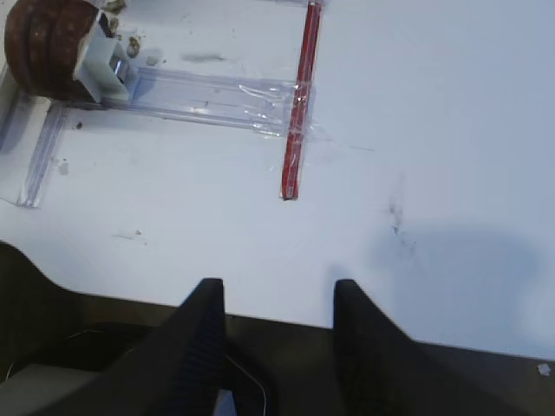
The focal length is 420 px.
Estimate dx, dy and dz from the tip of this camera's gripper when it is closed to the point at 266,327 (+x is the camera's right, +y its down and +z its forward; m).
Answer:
(-0.008, 0.047, 0.138)

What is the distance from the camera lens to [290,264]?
0.263 meters

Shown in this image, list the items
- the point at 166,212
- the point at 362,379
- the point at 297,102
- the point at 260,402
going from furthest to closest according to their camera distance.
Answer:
1. the point at 297,102
2. the point at 166,212
3. the point at 260,402
4. the point at 362,379

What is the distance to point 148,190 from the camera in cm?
27.8

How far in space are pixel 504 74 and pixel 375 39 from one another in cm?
9.4

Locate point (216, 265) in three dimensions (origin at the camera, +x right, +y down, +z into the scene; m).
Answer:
(-0.039, 0.044, 0.263)

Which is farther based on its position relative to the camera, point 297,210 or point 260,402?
point 297,210

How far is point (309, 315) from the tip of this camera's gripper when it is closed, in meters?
0.141

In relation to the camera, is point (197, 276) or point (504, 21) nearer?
point (197, 276)

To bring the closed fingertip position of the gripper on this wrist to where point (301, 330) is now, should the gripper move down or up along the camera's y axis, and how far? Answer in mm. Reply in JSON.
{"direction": "down", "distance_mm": 49}

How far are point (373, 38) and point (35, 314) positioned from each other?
0.290 m

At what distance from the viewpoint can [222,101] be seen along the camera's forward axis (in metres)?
0.298

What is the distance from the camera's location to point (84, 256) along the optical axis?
26.5 centimetres

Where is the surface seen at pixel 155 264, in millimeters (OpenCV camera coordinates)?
(-77, 43, 263)

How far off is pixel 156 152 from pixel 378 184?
0.150 m

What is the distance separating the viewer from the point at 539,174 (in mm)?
280

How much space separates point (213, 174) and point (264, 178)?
0.112 feet

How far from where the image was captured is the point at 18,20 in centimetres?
24.3

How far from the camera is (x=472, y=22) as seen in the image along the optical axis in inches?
12.42

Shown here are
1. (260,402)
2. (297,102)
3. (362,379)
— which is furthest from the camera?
(297,102)

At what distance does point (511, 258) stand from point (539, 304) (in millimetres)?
30

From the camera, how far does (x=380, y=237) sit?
0.879 feet

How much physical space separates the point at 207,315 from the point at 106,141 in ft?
0.744

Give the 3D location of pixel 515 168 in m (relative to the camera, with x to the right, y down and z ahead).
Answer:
(0.155, -0.017, 0.281)

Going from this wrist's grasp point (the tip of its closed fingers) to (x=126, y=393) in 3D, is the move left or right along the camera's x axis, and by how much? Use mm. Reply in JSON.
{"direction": "left", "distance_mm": 24}

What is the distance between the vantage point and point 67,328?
255 mm

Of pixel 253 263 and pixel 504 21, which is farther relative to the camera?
pixel 504 21
